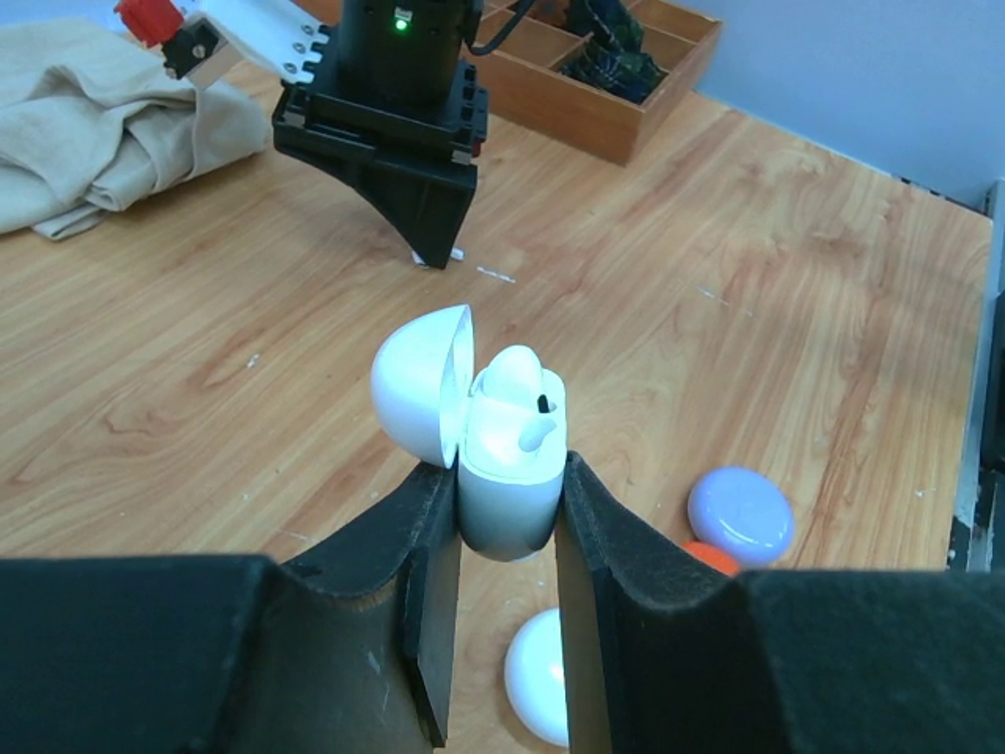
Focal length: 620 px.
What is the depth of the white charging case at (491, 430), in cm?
11.8
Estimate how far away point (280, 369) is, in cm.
31.9
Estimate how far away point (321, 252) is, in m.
0.38
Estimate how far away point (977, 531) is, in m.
0.32
